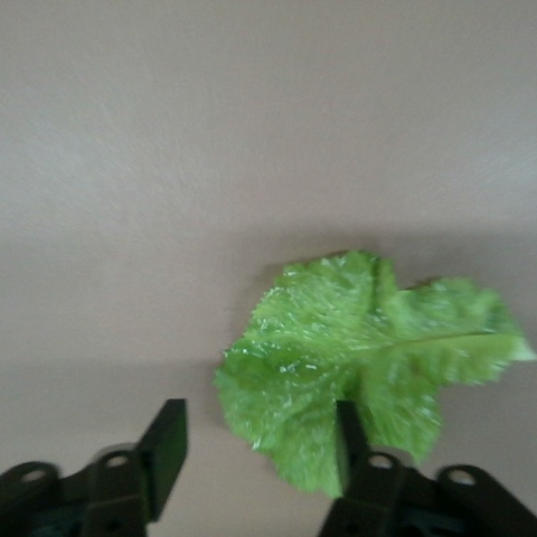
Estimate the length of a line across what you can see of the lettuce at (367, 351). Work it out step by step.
Real size ≈ 12.2 cm
Opposite edges: (254, 450), (452, 278)
Size in the image = √((452 − 254)² + (450 − 278)²) = 262 px
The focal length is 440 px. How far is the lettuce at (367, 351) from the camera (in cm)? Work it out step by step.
Depth = focal length × real size / size in the image = 440 × 12.2 / 262 = 20.5 cm
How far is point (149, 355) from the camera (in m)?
0.228
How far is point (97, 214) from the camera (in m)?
0.218
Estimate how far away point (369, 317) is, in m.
0.198
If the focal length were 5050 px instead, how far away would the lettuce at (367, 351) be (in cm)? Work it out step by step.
Depth = focal length × real size / size in the image = 5050 × 12.2 / 262 = 235.2 cm
